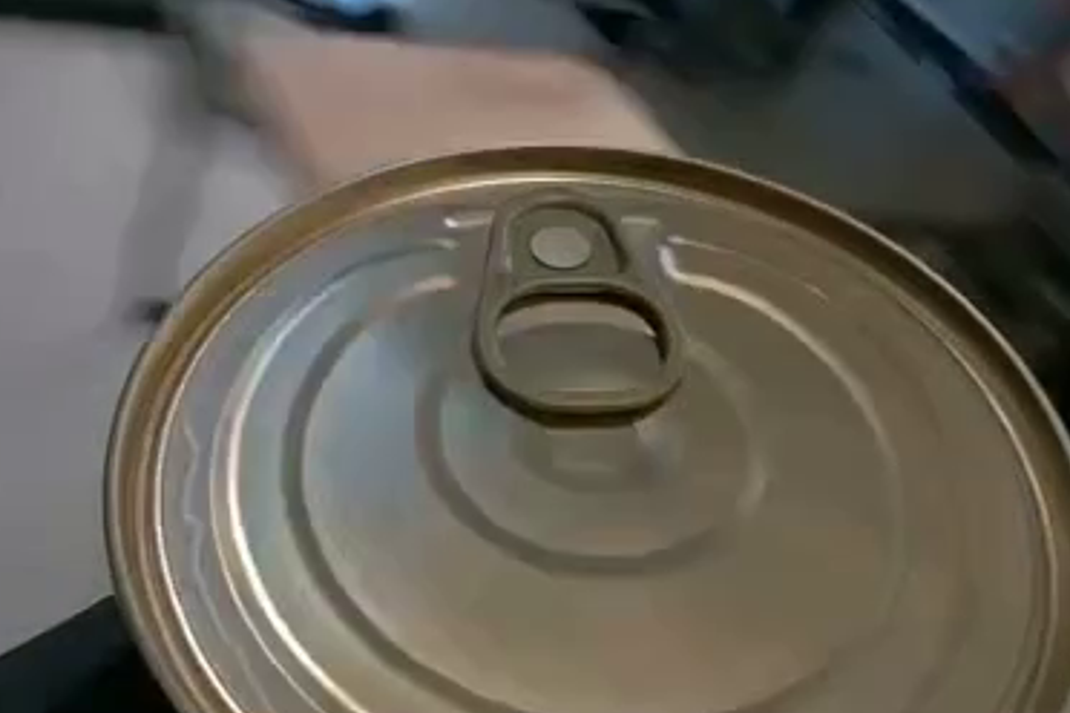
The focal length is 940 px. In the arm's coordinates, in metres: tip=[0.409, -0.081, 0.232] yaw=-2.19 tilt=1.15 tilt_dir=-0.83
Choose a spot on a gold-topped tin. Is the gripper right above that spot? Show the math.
Gold-topped tin: at (599, 550)
Spot straight below the gripper: (589, 602)
Error right in the picture ≈ -0.014 m
Error up in the picture ≈ -0.013 m, after correcting for the viewing angle (in raw pixels, the point is above the landing spot)
Picture right, in the arm's axes = (cos(yaw), sin(yaw)) = (cos(-2.19), sin(-2.19)) = (-0.580, -0.814)
Picture up, in the arm's axes = (-sin(yaw), cos(yaw)) = (0.814, -0.580)
Move = error right × picture right + error up × picture up = -0.014 × (-0.580, -0.814) + (-0.013) × (0.814, -0.580) = (-0.002, 0.019) m
New position = tip + move = (0.409, -0.081) + (-0.002, 0.019) = (0.407, -0.062) m
Length of the move = √((-0.002)² + 0.019²) = 0.019 m
Lined up (within 0.02 m)? 0.019 < 0.02, so yes
